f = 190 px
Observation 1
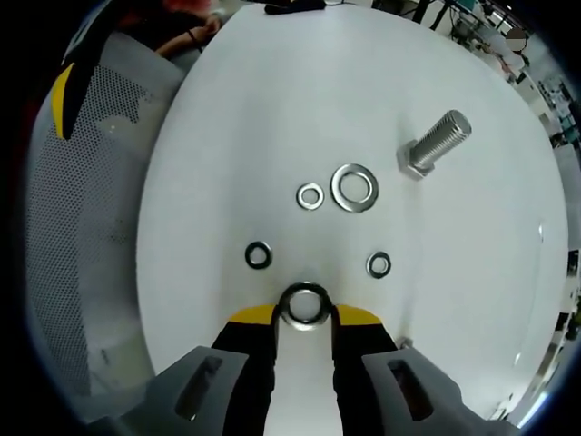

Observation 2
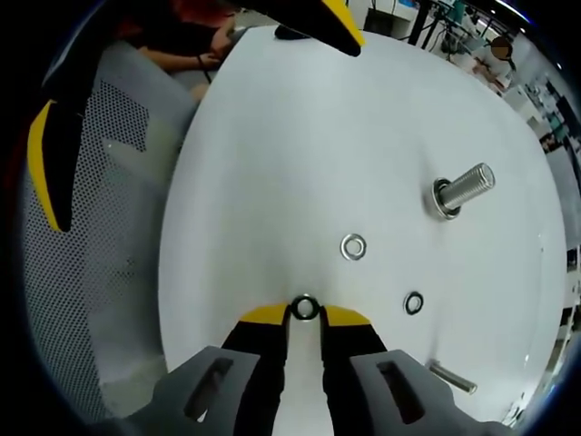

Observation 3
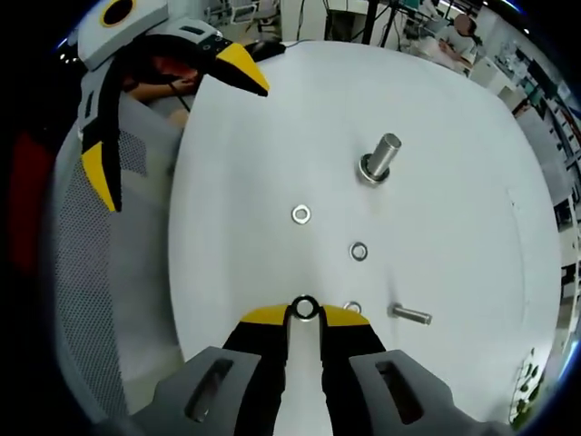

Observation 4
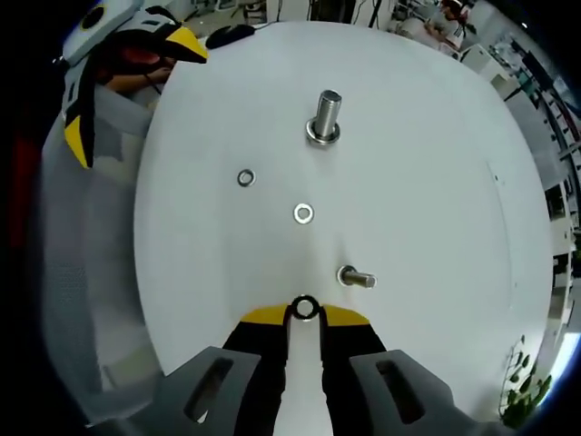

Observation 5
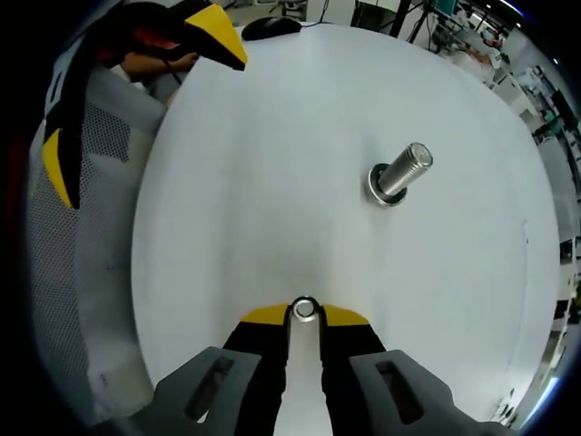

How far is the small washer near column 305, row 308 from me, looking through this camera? Close to 125 mm.
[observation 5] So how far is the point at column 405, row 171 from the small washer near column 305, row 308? That's roughly 113 mm.
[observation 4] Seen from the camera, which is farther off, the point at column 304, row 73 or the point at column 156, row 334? The point at column 304, row 73.
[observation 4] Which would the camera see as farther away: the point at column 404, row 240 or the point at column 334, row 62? Probably the point at column 334, row 62.
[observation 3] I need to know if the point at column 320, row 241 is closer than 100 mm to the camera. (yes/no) No.
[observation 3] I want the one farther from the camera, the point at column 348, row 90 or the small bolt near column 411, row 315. The point at column 348, row 90 is further.
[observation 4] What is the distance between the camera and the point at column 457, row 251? It's roughly 181 mm from the lens.
